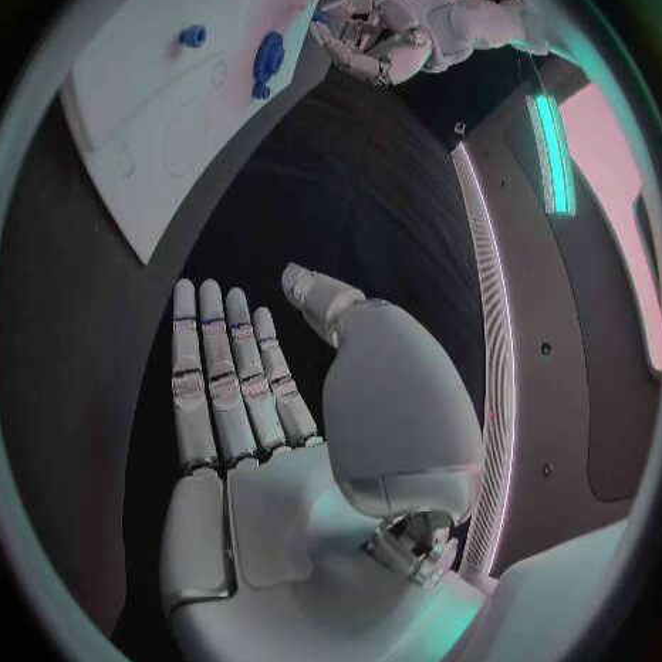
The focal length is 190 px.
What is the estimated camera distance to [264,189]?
285mm

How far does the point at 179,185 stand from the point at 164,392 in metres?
0.196

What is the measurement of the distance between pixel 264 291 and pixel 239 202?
134 mm

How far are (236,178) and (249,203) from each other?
5.2cm

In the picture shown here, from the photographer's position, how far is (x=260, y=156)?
0.953 feet

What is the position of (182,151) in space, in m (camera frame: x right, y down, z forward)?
(-0.134, -0.133, 0.112)

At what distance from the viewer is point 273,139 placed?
309 millimetres

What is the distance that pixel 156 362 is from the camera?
0.181 m

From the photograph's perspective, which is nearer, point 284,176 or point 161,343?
point 161,343

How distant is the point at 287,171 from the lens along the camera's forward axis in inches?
12.25

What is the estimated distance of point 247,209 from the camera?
26.7 cm

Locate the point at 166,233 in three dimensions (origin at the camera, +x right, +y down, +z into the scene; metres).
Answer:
(-0.173, -0.084, 0.146)

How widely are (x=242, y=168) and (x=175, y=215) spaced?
180mm

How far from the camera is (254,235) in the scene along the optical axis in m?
0.266

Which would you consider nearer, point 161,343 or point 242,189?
point 161,343

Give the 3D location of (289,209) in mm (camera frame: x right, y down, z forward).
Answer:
(-71, -168, 299)

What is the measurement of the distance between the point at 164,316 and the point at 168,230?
0.096 m

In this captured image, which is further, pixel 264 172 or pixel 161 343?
pixel 264 172

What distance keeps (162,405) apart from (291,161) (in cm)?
40.0

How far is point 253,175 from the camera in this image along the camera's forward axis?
0.279 metres

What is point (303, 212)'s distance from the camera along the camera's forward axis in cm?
31.1
